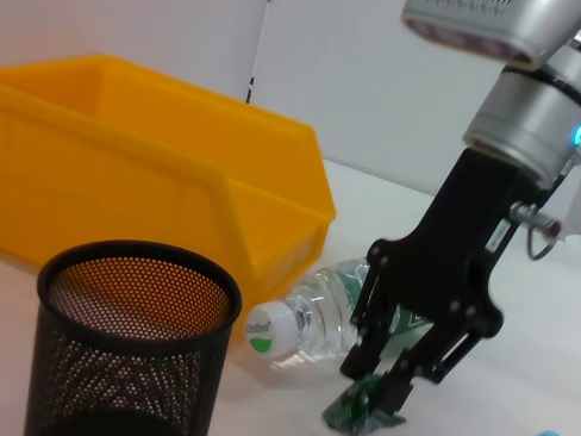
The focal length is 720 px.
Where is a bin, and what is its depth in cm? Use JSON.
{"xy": [143, 181], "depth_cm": 43.7}
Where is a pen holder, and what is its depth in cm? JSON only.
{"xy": [131, 361], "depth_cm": 27.9}
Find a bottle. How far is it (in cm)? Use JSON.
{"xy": [313, 317], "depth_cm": 44.5}
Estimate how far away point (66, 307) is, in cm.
32.0
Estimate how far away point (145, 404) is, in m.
0.292
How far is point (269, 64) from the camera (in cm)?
86.2
